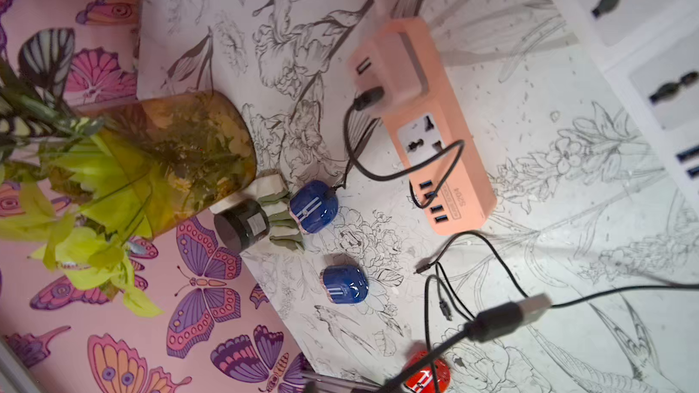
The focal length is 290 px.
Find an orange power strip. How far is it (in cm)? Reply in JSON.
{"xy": [396, 62], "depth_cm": 18.2}
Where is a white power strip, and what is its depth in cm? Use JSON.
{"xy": [676, 39], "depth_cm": 13.2}
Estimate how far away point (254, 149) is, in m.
0.43
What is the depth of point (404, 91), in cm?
18.2
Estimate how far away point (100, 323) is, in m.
0.57
